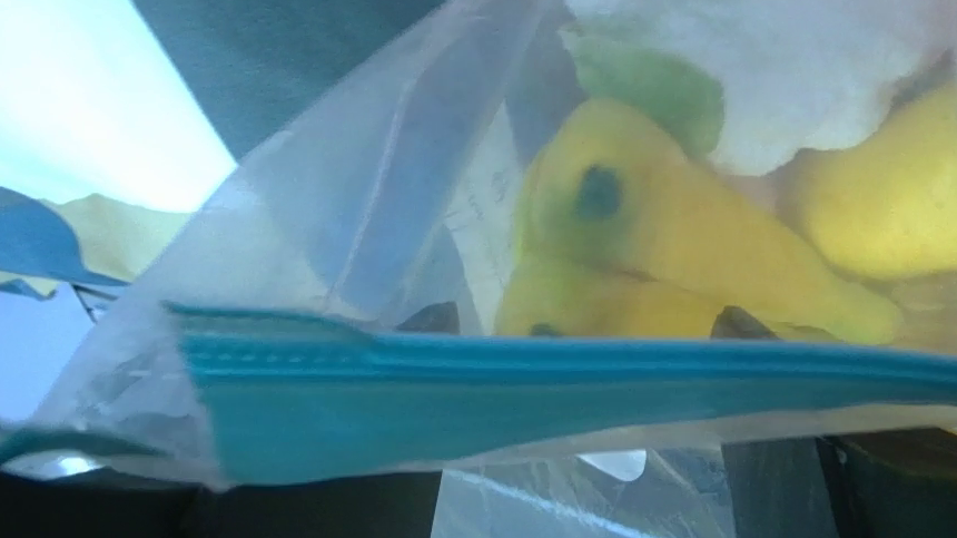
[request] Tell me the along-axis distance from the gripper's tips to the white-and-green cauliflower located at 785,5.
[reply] Roughly 4.1 in.
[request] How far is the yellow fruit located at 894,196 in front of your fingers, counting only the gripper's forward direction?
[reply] Roughly 2.3 in.
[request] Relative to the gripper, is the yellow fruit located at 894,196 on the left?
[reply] No.
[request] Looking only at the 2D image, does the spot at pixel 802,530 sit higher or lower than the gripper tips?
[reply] Lower.
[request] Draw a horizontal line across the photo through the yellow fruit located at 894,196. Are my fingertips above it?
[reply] No.
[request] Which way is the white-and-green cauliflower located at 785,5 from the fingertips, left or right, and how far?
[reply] Right: 2.3 in.
